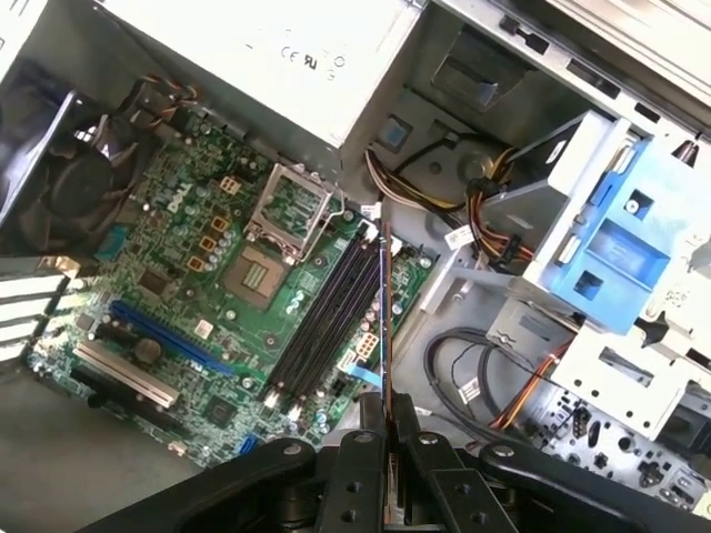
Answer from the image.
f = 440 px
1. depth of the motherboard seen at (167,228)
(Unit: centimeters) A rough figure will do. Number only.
35
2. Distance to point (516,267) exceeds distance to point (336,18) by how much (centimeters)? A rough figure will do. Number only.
13
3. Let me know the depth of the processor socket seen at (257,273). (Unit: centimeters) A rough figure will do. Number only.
35
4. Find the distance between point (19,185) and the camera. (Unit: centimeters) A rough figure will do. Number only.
20
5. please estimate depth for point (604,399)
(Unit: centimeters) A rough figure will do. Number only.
21
